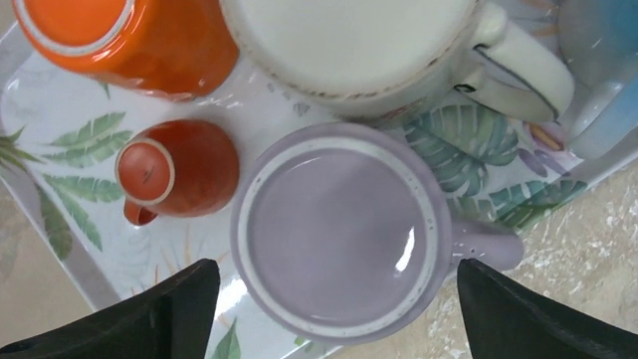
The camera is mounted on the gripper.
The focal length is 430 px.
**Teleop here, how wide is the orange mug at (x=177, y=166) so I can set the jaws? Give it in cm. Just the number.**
7.1

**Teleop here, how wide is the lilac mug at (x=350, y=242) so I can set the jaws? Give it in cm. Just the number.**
9.9

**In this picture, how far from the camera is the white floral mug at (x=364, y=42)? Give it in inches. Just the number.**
6.0

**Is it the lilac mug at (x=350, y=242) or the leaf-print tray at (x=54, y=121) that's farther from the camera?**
leaf-print tray

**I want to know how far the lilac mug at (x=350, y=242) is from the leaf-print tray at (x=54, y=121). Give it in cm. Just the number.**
25.9

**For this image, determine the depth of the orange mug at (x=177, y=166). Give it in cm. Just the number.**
23.8

